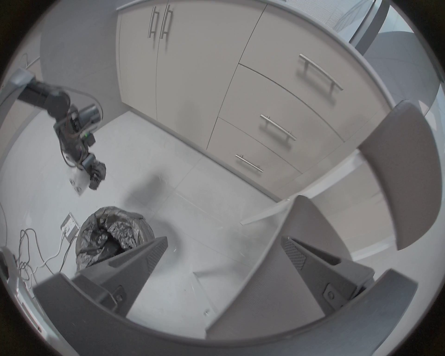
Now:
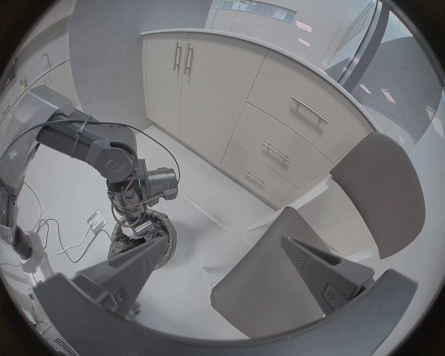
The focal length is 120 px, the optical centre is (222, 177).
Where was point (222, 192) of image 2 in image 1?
[210, 181]
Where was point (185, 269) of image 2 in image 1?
[173, 276]
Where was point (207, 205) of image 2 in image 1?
[193, 198]
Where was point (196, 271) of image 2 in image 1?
[187, 278]
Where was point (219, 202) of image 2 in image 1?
[208, 193]
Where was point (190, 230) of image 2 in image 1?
[175, 229]
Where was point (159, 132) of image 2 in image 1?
[136, 117]
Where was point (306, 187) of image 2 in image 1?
[311, 171]
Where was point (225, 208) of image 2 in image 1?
[215, 200]
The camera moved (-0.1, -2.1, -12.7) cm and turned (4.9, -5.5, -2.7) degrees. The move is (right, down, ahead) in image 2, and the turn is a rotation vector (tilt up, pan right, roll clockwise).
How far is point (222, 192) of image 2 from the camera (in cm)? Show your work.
In image 1: (210, 181)
Lens distortion: small
With the camera's turn undone = (210, 181) rotated by (-4.9, 5.5, 2.7) degrees = (221, 191)
Disparity in x = 221 - 222 = -1 px, too small to triangulate
Depth by eye: about 83.4 cm
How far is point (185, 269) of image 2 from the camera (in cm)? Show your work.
In image 1: (173, 276)
Lens distortion: too large to triangulate
Depth by eye: about 51.6 cm
